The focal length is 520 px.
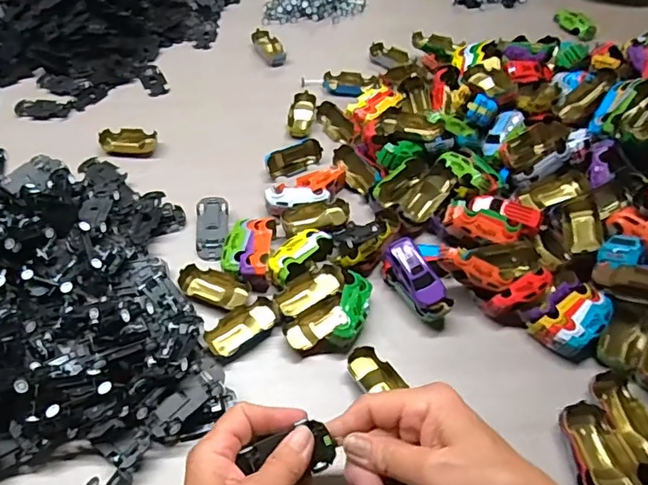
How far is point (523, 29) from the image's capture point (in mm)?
770

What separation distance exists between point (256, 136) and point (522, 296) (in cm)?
31.8

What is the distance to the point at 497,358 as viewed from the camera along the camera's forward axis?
44.6cm

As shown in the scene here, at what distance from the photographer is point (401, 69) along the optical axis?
0.67 meters

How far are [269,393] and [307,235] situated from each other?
14.3cm

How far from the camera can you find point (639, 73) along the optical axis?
61.0 centimetres

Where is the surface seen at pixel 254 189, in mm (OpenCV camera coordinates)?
(-74, -56, 535)

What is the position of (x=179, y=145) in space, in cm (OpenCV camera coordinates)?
(-16.3, -11.0, 56.5)

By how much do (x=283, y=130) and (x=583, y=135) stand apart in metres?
0.31

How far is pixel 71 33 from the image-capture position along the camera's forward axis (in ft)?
2.04

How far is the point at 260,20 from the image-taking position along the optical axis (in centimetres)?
74.0

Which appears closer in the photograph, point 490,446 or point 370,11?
point 490,446

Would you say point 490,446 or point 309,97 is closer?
point 490,446

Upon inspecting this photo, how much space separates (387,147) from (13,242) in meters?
0.36

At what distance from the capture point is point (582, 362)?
0.45 metres

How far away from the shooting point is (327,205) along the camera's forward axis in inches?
20.24

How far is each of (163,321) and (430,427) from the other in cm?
22.0

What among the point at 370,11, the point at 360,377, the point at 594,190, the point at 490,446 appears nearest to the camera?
the point at 490,446

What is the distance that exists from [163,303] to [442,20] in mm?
608

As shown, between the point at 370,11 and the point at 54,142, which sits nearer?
the point at 54,142

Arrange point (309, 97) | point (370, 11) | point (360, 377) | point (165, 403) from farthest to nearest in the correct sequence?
point (370, 11), point (309, 97), point (360, 377), point (165, 403)

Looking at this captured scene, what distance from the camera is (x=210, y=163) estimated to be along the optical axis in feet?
1.82

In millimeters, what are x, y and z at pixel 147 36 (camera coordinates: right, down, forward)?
(-240, -280, 673)
